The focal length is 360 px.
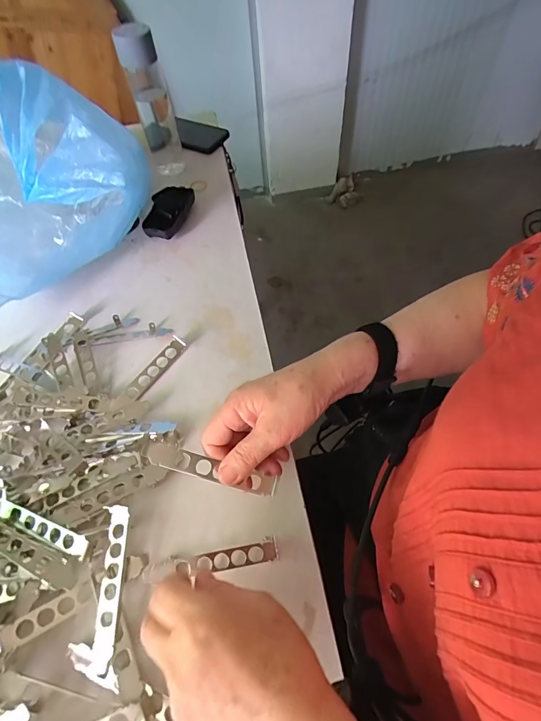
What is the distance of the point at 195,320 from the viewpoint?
0.478 meters

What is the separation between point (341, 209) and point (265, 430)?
1524 mm

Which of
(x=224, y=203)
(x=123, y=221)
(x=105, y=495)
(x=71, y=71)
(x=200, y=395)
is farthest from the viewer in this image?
(x=71, y=71)

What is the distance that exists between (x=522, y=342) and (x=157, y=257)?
480 millimetres

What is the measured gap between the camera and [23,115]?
1.410ft

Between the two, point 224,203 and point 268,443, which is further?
point 224,203

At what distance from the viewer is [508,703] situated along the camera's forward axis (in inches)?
6.15

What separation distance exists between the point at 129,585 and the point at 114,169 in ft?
1.505

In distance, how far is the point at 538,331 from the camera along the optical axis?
0.202 meters

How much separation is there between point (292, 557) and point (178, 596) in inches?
5.04

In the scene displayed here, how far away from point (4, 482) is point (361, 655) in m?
0.351

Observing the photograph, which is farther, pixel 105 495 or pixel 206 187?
pixel 206 187

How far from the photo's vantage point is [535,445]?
0.179 m

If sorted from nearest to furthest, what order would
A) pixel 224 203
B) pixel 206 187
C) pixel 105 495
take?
pixel 105 495 < pixel 224 203 < pixel 206 187

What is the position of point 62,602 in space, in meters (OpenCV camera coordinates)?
(-0.176, 0.206, 0.309)

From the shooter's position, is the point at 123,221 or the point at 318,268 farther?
the point at 318,268

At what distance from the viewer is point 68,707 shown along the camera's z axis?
0.893ft

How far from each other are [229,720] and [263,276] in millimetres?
1362

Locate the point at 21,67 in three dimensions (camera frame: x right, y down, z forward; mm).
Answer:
(-294, -346, 430)

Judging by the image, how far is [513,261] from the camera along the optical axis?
0.333 metres

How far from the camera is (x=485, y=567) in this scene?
0.183m

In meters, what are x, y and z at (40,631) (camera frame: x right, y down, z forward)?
(-0.187, 0.220, 0.296)

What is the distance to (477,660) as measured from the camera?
0.569ft
